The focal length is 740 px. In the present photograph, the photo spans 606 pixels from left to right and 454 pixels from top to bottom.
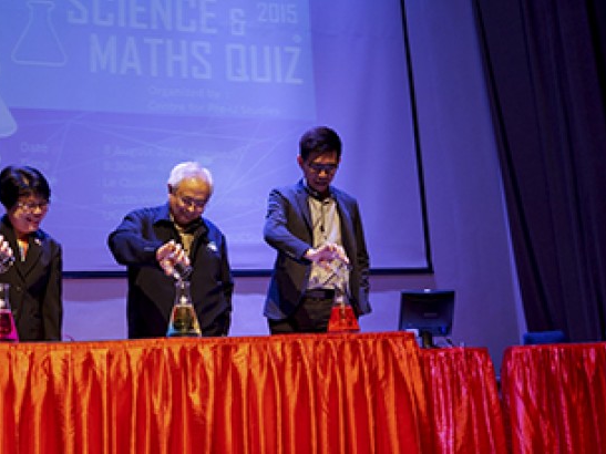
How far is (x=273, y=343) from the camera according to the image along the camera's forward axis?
2.10 metres

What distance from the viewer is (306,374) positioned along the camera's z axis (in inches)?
82.9

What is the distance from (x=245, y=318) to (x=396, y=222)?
1168 millimetres

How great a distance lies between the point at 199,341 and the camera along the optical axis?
6.68 ft

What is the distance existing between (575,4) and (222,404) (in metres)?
3.83

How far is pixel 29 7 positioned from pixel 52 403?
2951 millimetres

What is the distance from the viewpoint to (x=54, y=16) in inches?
164

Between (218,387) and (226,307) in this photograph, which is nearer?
(218,387)

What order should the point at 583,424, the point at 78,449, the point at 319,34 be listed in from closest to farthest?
the point at 78,449 → the point at 583,424 → the point at 319,34

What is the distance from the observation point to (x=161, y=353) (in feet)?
6.57

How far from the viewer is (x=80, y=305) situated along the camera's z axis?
4104mm

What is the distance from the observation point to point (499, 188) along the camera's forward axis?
17.1ft

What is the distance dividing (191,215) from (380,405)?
1.11 metres

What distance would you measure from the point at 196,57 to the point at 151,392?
9.32 ft

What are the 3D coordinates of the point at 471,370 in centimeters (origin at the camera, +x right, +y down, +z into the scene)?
(61, 52, 275)

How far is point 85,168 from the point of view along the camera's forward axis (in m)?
4.10

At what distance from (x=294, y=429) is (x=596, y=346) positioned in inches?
50.6

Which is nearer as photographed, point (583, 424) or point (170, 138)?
point (583, 424)

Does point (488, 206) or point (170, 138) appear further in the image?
point (488, 206)

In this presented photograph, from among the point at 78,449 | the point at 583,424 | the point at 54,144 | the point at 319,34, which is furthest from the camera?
the point at 319,34

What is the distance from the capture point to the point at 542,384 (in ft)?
9.00

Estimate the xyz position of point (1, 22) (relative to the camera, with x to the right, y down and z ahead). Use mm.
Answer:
(-1687, -1145, 4068)

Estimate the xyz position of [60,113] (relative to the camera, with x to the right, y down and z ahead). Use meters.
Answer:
(-1.36, -0.64, 4.10)
